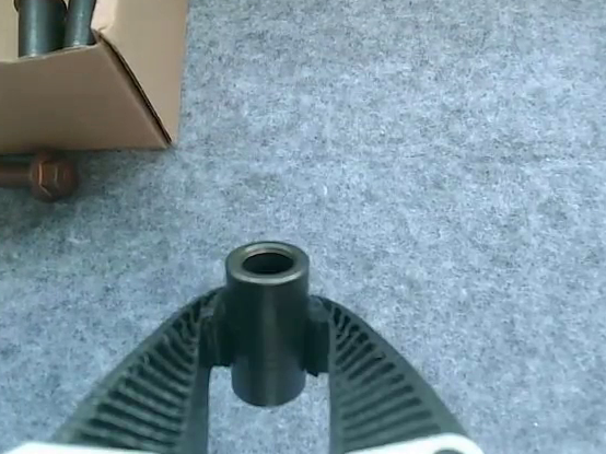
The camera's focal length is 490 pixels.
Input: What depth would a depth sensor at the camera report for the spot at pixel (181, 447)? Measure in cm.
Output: 8 cm
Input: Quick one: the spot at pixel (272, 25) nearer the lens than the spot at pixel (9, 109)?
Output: No
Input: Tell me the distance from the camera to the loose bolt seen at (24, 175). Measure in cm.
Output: 19 cm
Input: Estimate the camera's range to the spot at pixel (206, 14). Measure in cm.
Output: 22 cm
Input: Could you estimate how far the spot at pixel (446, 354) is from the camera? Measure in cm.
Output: 16 cm
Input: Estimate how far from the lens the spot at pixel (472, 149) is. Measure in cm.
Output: 19 cm
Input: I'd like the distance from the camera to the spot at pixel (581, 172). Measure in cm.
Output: 18 cm
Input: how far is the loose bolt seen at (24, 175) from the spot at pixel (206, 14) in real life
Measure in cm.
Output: 10 cm
